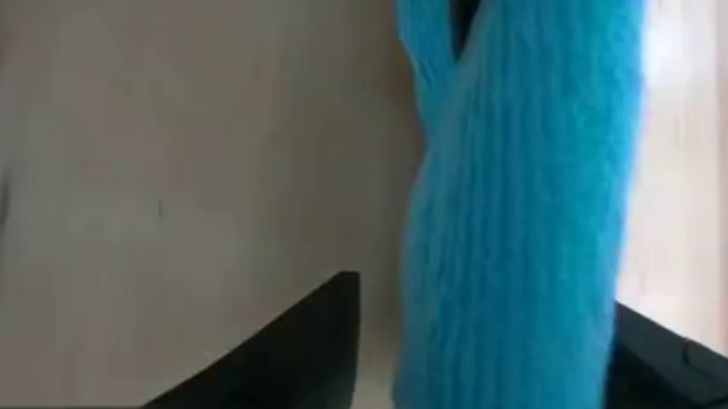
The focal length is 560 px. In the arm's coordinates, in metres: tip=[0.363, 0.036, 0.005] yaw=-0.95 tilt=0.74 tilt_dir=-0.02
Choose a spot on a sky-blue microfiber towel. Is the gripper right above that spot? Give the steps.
Sky-blue microfiber towel: pixel (529, 106)
Where the gripper would land: (410, 294)
Gap right in the image ≈ -0.018 m, after correcting for the viewing angle (in raw pixels, the point is right of the landing spot)
Gap up in the image ≈ 0.021 m
Image right, in the arm's axes = (cos(yaw), sin(yaw)) = (cos(-0.95), sin(-0.95)) = (0.582, -0.813)
Image up, in the arm's axes = (-sin(yaw), cos(yaw)) = (0.813, 0.582)
Move = gap right * image right + gap up * image up = -0.018 * (0.582, -0.813) + 0.021 * (0.813, 0.582) = (0.007, 0.027) m
Goal = tip + move = (0.363, 0.036) + (0.007, 0.027) = (0.370, 0.063) m
Distance to move = sqrt(0.007^2 + 0.027^2) = 0.028 m
Lined up (within 0.02 m)? 0.028 >= 0.02, so no
